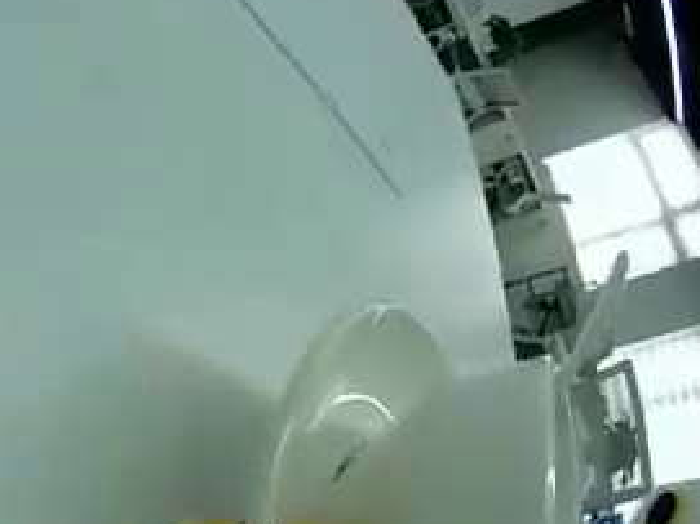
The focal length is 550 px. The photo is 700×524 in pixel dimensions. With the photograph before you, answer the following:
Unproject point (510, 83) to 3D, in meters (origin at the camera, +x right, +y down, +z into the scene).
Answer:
(1.176, -1.247, 3.631)

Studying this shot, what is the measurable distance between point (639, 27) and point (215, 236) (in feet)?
20.864

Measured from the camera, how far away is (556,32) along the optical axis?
5971 millimetres

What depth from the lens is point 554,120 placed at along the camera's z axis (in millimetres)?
5716

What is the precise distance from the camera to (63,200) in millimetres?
143

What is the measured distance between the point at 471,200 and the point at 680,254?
469.8cm

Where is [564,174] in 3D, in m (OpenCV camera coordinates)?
(2.302, -0.918, 5.435)

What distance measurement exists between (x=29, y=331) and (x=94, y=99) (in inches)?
3.42

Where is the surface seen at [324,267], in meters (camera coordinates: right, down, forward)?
(-0.013, 0.003, 0.286)

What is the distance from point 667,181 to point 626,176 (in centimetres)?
45.8

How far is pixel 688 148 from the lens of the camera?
4.797 meters

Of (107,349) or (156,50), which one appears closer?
(107,349)

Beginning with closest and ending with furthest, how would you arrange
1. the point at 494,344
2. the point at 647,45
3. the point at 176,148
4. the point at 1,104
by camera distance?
1. the point at 1,104
2. the point at 176,148
3. the point at 494,344
4. the point at 647,45

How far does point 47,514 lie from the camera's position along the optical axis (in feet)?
0.357

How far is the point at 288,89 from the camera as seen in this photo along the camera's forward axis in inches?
12.39

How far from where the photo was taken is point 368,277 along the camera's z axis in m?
0.336

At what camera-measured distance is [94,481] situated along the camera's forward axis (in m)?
0.125

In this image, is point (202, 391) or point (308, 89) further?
point (308, 89)

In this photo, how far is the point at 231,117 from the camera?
9.60 inches

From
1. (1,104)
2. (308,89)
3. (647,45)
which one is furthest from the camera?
(647,45)

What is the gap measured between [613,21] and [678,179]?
89.88 inches

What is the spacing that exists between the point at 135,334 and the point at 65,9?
121mm
